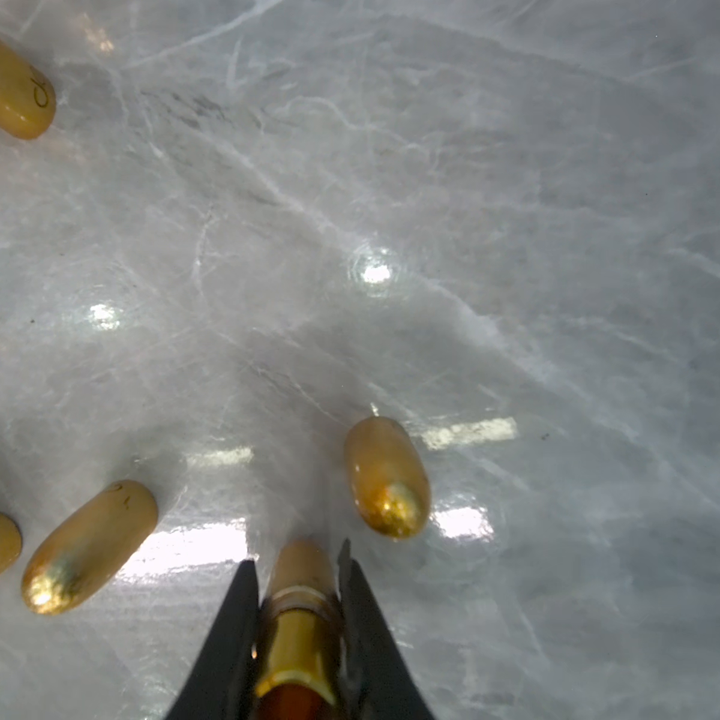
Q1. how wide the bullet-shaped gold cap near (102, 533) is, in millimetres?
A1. My estimate is 18 millimetres.

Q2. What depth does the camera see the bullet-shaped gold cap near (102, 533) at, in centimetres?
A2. Depth: 10.4 centimetres.

